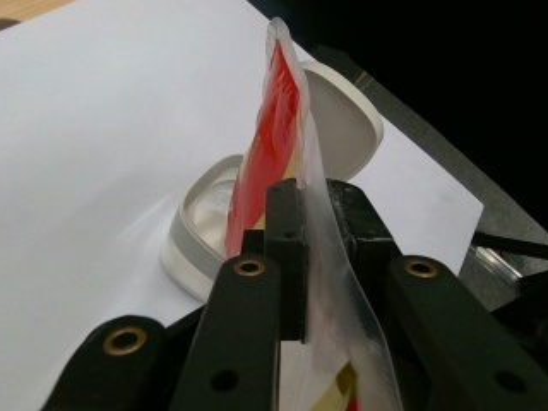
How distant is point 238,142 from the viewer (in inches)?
15.03

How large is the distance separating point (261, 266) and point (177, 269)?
0.776 feet

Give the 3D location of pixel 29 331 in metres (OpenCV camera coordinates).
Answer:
(-0.167, 0.086, 0.253)

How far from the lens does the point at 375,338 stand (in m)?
0.072

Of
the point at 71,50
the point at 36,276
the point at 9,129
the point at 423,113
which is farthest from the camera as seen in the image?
the point at 423,113

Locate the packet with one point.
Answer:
[314, 213]

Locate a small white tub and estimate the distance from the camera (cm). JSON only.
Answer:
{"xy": [197, 226], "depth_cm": 22.5}

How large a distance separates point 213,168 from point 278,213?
6.28 inches

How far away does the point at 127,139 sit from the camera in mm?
338

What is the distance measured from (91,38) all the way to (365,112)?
1.009 ft

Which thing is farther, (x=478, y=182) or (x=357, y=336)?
(x=478, y=182)

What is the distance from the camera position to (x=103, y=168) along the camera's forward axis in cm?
31.9

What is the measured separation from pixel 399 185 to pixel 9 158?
38.6cm

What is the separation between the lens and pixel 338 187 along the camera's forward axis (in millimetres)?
109

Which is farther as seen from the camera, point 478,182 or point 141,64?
point 478,182

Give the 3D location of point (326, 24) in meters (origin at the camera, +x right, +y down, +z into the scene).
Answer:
(0.159, -0.549, 1.125)

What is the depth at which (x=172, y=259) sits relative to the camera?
299 millimetres

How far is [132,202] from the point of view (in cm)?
31.6

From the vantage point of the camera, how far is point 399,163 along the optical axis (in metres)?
0.451
